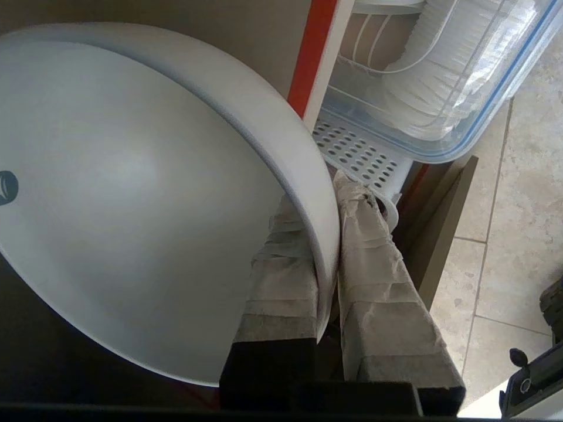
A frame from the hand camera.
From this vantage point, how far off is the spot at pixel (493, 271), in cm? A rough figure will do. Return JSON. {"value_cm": 70}
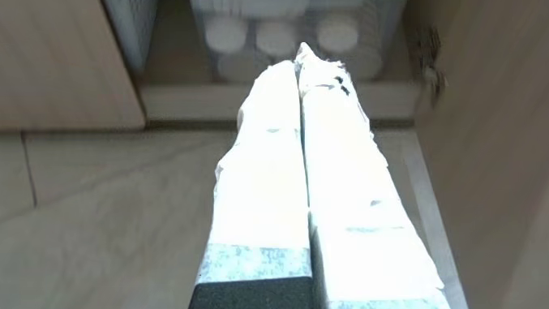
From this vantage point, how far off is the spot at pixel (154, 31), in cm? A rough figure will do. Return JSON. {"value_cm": 83}
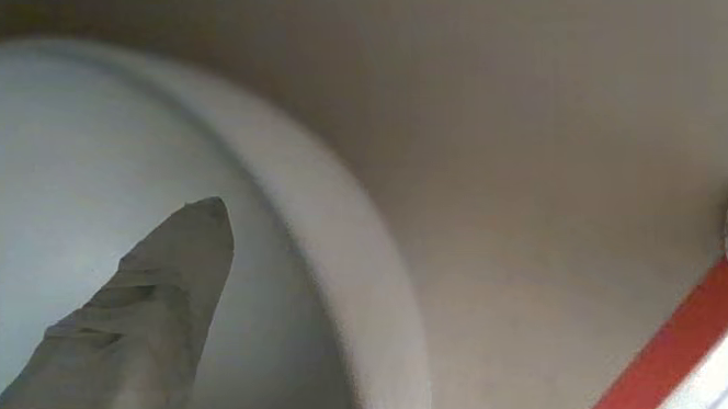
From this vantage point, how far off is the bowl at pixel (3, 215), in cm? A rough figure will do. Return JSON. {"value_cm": 15}
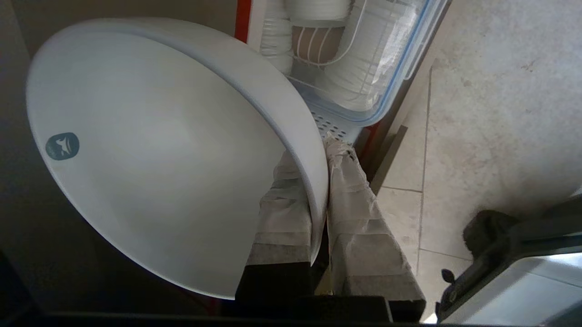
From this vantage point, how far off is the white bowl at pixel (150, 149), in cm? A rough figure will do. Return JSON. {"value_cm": 17}
